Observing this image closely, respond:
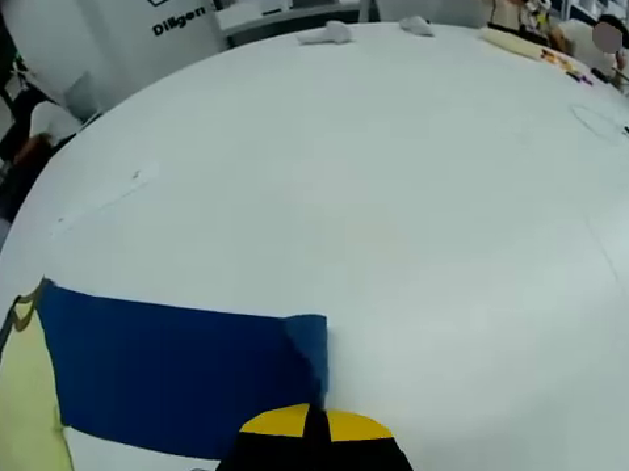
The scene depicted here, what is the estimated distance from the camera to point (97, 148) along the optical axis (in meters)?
0.475

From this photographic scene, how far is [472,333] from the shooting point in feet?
0.482

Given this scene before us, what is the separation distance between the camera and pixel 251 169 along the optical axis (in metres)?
0.273

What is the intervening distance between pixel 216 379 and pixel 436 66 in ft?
1.791

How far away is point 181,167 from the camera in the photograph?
0.308 meters

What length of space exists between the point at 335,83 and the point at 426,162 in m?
0.219

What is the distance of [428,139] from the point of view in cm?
26.2

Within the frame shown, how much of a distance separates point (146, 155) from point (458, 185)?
41.5 cm

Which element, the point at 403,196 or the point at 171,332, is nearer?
the point at 171,332

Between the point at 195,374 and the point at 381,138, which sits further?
the point at 381,138

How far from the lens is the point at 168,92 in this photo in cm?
55.0

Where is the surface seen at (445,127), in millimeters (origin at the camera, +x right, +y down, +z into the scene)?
(146, -127, 273)

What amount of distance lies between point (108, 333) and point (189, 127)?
1.034 feet

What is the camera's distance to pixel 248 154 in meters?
0.292

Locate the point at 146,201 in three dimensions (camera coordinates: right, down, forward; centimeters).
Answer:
(-19.8, -4.8, 28.5)

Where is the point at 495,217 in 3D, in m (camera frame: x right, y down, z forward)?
(0.149, -0.021, 0.195)

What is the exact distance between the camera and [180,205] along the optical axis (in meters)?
0.265

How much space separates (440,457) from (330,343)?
10.0cm

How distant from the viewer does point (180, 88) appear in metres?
0.536

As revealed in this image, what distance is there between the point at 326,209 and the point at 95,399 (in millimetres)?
258
